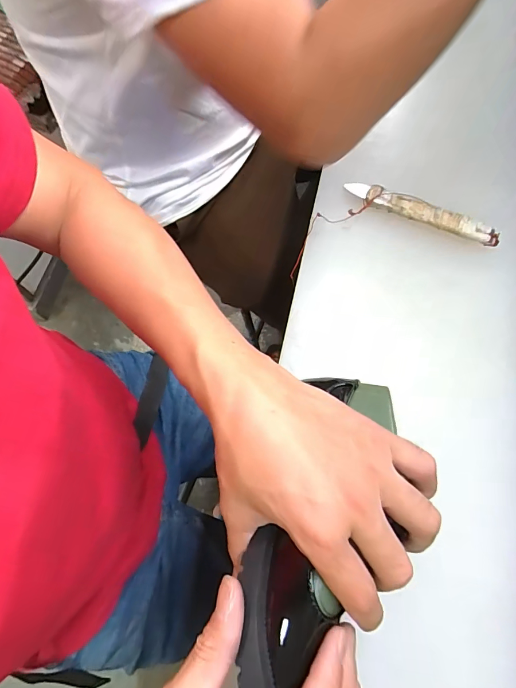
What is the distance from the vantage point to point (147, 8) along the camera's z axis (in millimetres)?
273

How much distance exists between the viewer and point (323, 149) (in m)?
0.330

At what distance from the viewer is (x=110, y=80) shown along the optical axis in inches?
16.65

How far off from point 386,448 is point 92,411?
244mm

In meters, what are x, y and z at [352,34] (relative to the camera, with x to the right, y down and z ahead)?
(0.065, -0.213, 0.256)

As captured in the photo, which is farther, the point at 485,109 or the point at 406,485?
the point at 485,109

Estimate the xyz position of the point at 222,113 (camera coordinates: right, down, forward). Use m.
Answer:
(-0.047, -0.309, 0.497)

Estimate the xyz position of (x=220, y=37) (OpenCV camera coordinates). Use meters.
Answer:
(-0.027, -0.219, 0.265)

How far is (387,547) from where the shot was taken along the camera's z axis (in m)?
0.206

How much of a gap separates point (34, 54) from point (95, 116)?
8.3 centimetres

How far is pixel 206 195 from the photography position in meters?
0.569

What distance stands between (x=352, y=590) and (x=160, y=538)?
322 mm

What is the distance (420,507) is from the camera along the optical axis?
0.707 ft

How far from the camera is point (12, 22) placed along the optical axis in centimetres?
40.4

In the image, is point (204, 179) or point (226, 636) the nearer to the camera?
point (226, 636)

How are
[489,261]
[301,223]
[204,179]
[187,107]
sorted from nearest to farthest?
[489,261], [187,107], [204,179], [301,223]

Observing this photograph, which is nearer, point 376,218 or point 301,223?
point 376,218

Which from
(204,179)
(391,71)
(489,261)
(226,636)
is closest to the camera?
(226,636)

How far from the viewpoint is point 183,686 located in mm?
197

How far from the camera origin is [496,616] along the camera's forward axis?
0.986 feet

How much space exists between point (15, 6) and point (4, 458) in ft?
1.502

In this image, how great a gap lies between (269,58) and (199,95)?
242 millimetres
